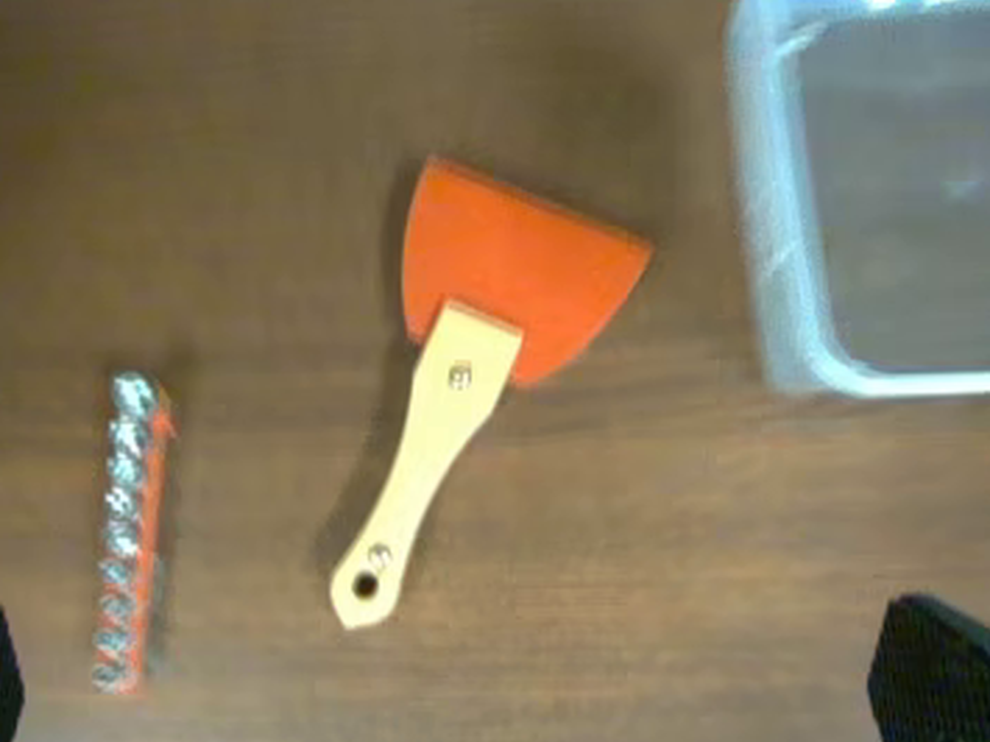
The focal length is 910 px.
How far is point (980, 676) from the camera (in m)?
0.078
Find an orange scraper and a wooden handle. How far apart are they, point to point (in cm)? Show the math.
Orange scraper: at (520, 271), depth ≈ 36.3 cm
Wooden handle: at (458, 380), depth ≈ 35.6 cm
Offset in the image plane ≈ 5.0 cm
Depth offset = 36.3 - 35.6 = 0.7 cm
Straight-line distance = √(offset in the image plane² + depth offset²) = √(5.0² + 0.7²) = 5.0 cm
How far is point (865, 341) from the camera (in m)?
0.357
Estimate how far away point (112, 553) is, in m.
0.356
